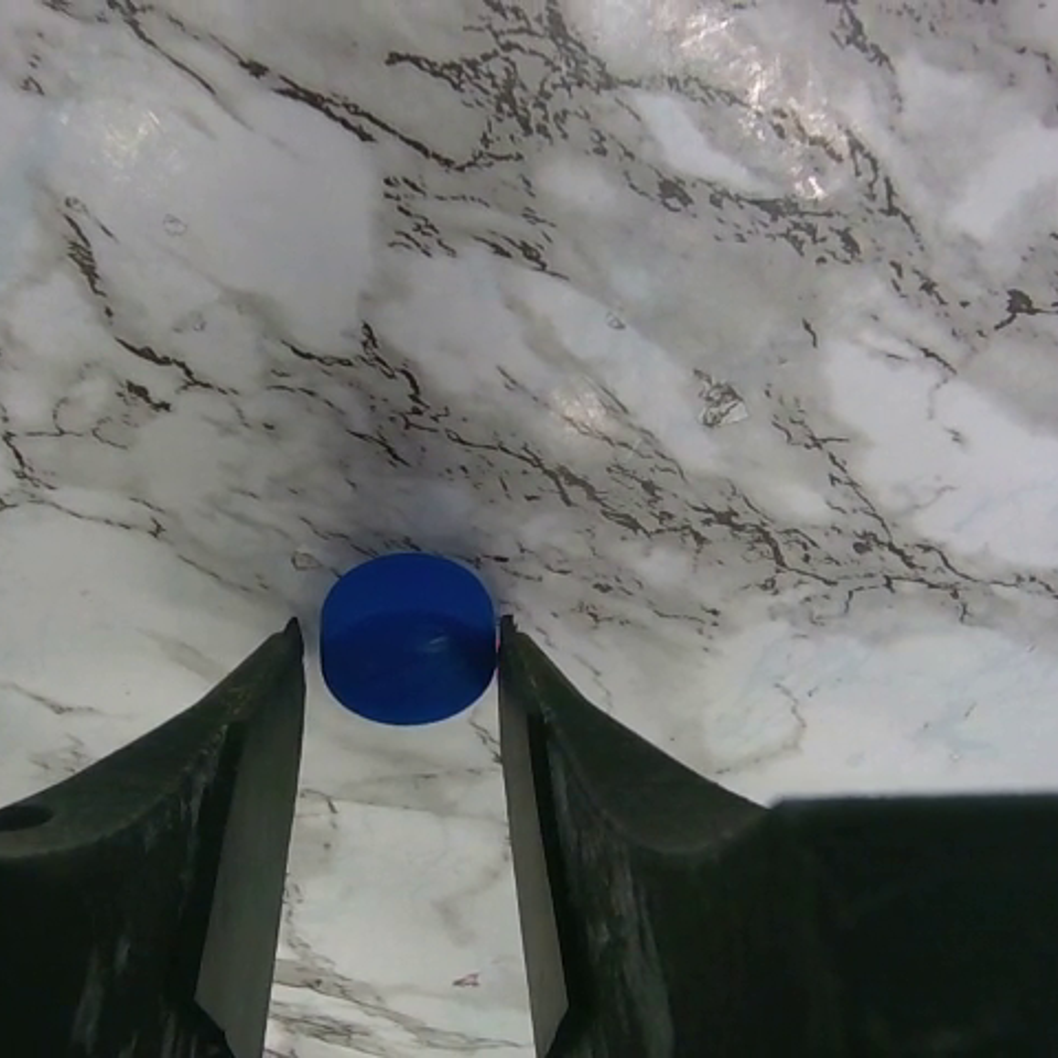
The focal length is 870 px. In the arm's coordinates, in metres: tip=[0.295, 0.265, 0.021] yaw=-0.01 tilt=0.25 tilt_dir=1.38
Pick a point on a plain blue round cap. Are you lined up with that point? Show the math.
Plain blue round cap: at (408, 618)
Where the gripper would land: (400, 648)
Gap right in the picture ≈ 0.002 m
Gap up in the picture ≈ 0.011 m
Picture right, in the arm's axes = (cos(yaw), sin(yaw)) = (cos(-0.01), sin(-0.01)) = (1.000, -0.010)
Picture up, in the arm's axes = (-sin(yaw), cos(yaw)) = (0.010, 1.000)
Move = gap right * picture right + gap up * picture up = 0.002 * (1.000, -0.010) + 0.011 * (0.010, 1.000) = (0.002, 0.011) m
New position = tip + move = (0.295, 0.265) + (0.002, 0.011) = (0.297, 0.276) m
Distance to move = sqrt(0.002^2 + 0.011^2) = 0.011 m
Lined up (within 0.02 m)? 0.011 < 0.02, so yes
